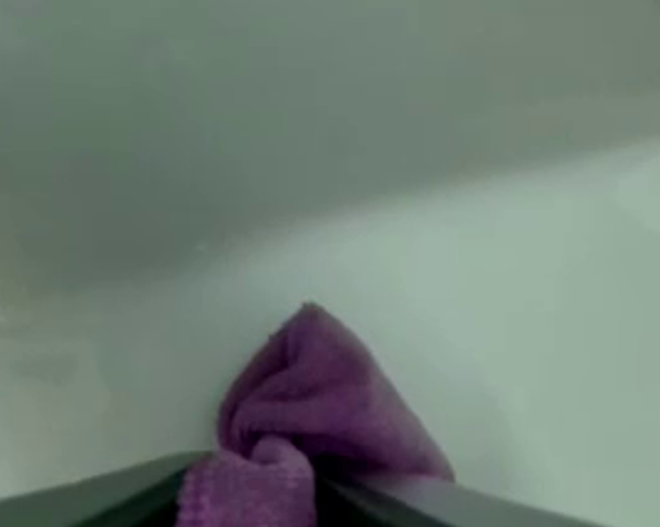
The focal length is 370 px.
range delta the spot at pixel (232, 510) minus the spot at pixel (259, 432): -27 mm
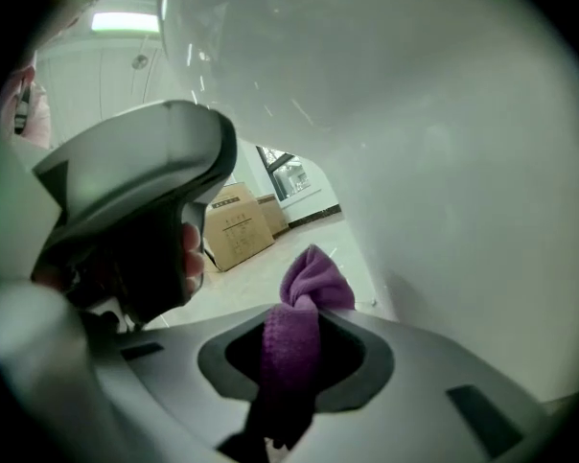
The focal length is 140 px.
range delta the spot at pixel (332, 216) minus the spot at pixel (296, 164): -533 mm
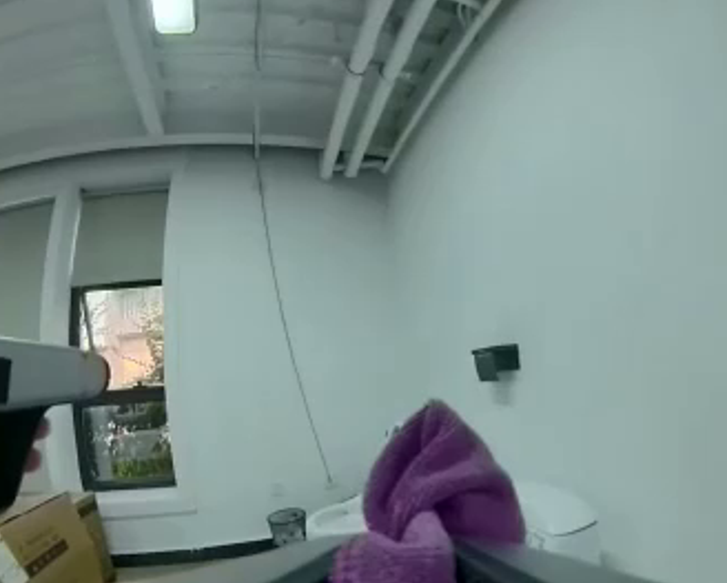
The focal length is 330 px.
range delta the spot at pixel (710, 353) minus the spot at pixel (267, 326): -1616 mm
